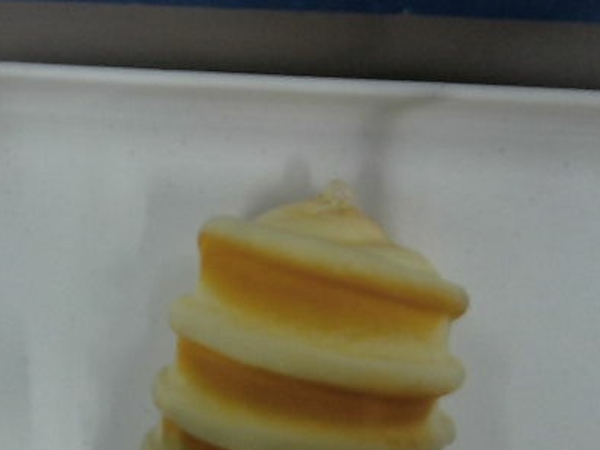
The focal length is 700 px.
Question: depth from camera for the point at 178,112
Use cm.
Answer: about 16.4 centimeters

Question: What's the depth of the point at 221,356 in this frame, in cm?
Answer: about 13.3 centimeters

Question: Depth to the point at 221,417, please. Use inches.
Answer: about 5.2 inches

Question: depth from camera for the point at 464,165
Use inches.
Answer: about 6.6 inches

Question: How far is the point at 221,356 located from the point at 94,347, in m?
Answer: about 0.055 meters

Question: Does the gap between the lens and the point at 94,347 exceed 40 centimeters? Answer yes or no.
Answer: no

